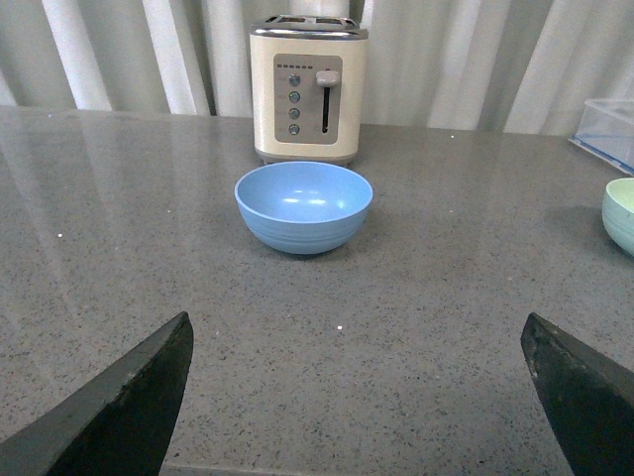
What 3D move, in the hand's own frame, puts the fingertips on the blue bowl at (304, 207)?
left by 0.022 m, then down by 0.116 m, then forward by 0.325 m

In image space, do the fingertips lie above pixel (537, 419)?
yes

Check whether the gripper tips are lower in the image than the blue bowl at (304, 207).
yes

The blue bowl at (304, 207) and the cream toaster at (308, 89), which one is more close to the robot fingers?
the blue bowl

